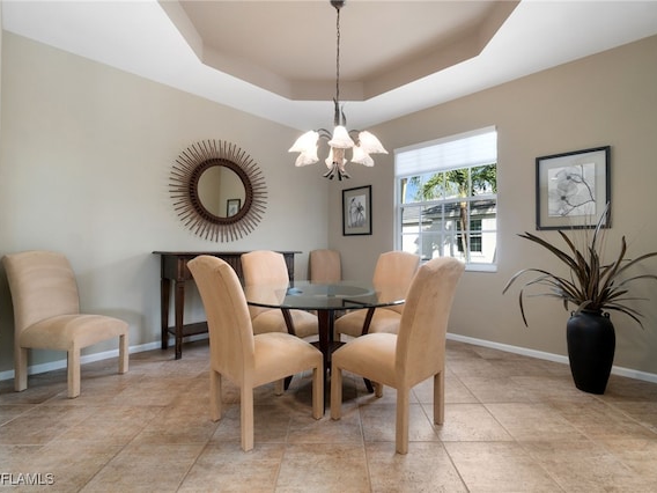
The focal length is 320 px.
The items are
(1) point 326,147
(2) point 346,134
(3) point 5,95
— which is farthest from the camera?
(1) point 326,147

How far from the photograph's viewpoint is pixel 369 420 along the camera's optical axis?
1.87 m

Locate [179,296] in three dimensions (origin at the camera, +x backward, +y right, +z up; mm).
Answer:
(-3021, -1372, -467)

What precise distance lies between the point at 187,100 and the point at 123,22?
1.08 metres

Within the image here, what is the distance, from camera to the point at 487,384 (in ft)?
7.68

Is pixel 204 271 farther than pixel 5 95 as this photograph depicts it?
No

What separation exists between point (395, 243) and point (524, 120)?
192cm

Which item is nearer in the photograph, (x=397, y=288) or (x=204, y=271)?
(x=204, y=271)

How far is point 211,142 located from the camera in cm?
371

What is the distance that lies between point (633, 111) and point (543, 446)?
8.57 feet

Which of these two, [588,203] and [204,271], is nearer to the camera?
[204,271]

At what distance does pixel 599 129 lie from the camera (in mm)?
2547

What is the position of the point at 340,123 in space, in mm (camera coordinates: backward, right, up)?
(-2283, 94, 889)

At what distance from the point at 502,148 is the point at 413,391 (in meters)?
2.50

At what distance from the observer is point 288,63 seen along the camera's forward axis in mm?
3329

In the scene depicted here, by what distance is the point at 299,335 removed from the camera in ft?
8.05

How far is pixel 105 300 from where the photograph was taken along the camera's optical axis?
3.04 meters

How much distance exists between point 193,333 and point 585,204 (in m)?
3.73

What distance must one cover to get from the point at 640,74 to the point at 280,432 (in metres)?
3.66

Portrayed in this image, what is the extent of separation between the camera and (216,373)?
6.18ft

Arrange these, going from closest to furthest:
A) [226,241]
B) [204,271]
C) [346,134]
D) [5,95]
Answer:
[204,271] < [346,134] < [5,95] < [226,241]

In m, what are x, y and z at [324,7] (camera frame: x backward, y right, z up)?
(-2.50, -0.03, 1.88)

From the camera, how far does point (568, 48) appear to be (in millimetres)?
2536
